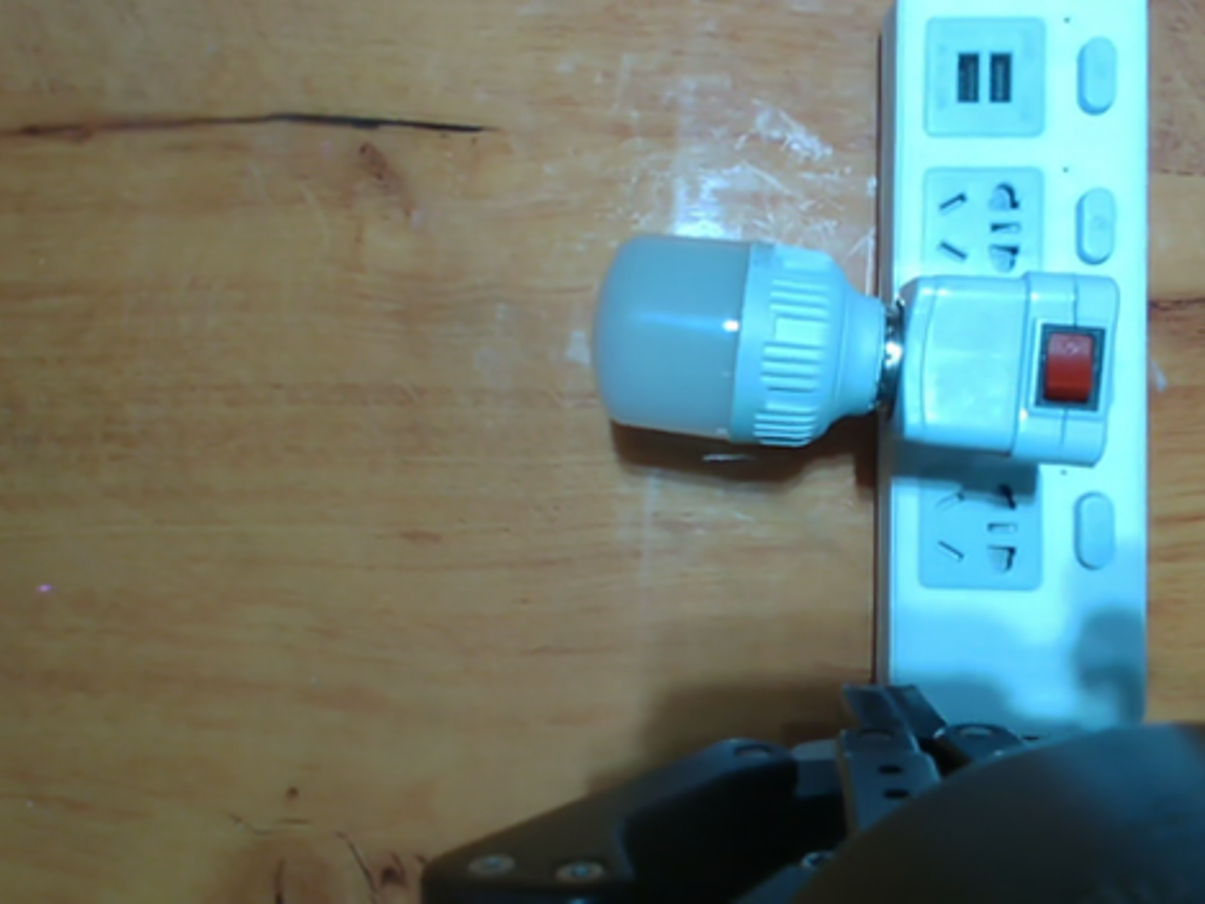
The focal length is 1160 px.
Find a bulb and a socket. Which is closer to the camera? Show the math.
Bulb: pixel (733, 342), depth: about 26.6 cm
Socket: pixel (1005, 96), depth: about 32.4 cm
Comparison: 26.6 < 32.4
Answer: bulb
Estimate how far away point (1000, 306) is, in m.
0.261
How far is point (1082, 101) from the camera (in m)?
0.321
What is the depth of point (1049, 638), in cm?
31.9
